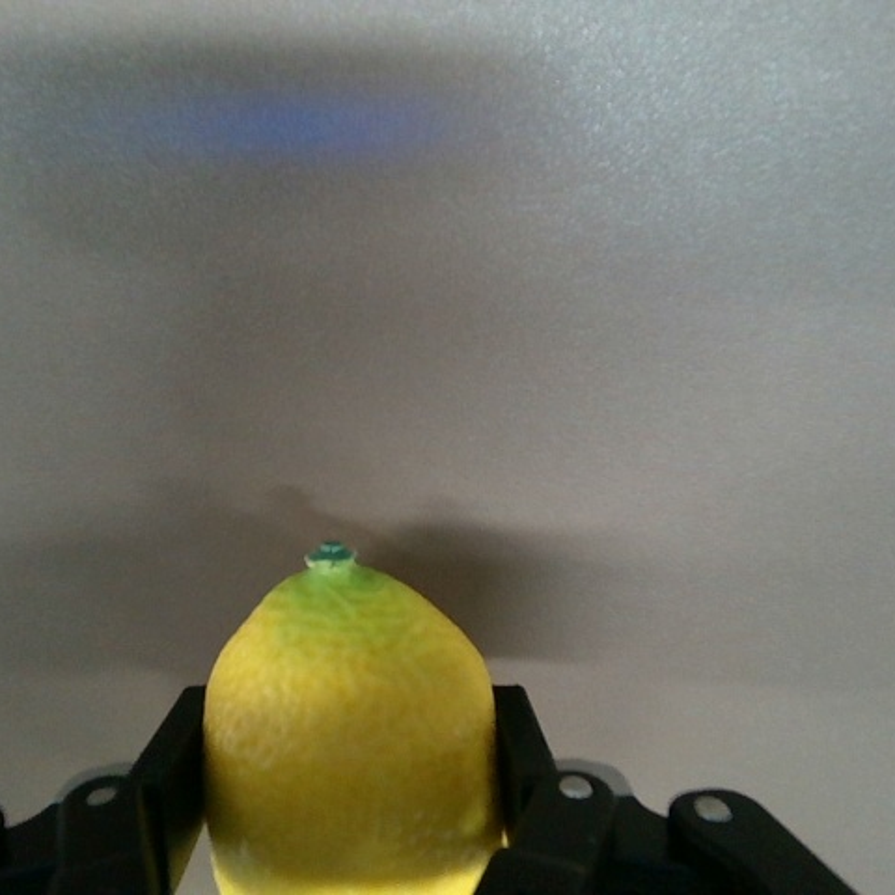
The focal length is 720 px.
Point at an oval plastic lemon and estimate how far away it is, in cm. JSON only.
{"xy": [351, 698], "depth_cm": 12.7}
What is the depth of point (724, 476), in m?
0.159
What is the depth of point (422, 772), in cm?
12.4
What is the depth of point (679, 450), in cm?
15.6
